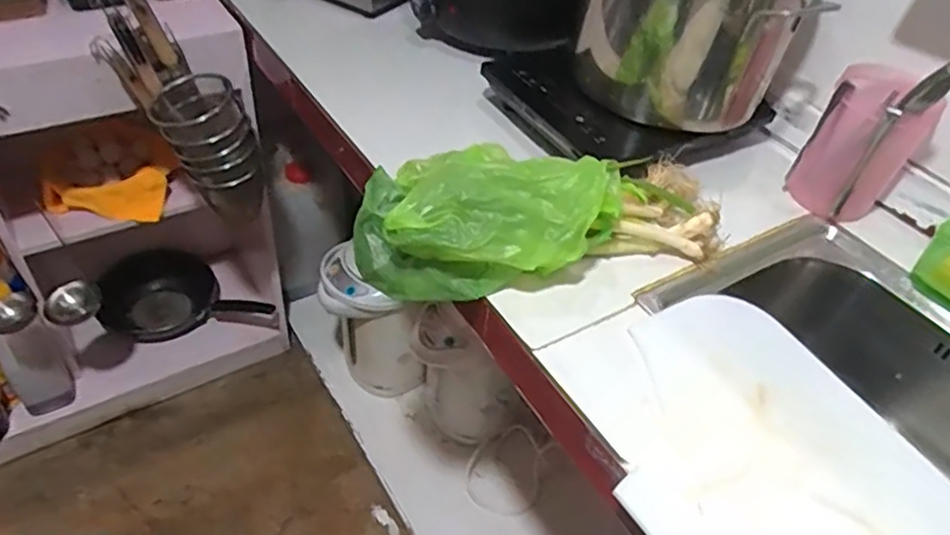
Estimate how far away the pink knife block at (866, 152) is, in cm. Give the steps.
Edges: (784, 188), (949, 63)
Real span ≈ 26.5 cm
Apparent span = sqrt((949 - 784)^2 + (188 - 63)^2) = 207 px
Focal length ≈ 660 px
Distance = focal length * real span / apparent span = 660 * 26.5 / 207 = 84.5 cm
